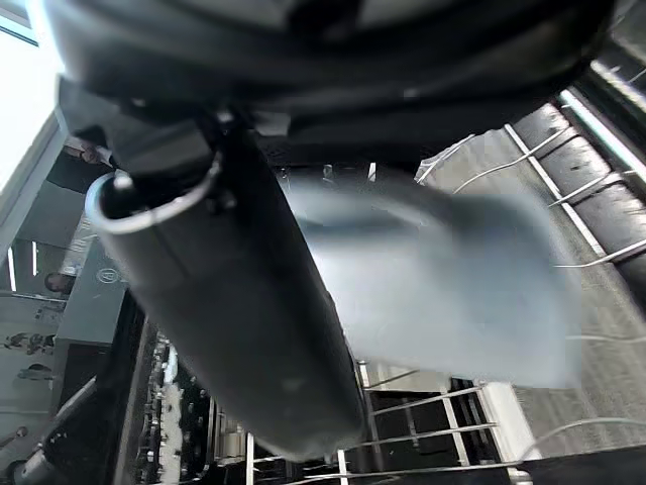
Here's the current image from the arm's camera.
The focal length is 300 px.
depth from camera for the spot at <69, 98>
Somewhere near 4.8 cm.
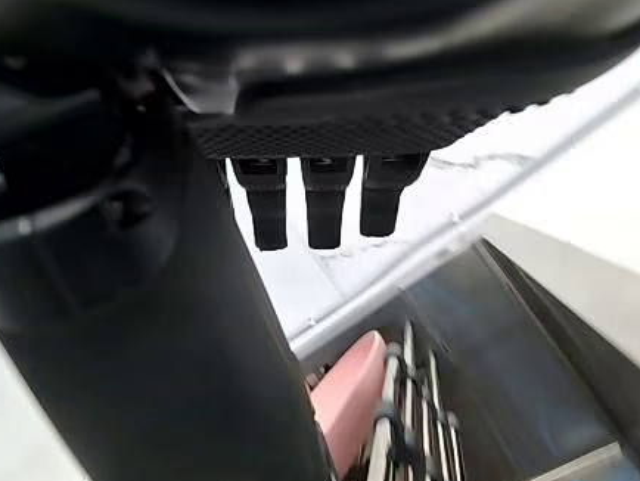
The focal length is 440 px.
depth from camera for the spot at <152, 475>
Somewhere near 5.9 cm.
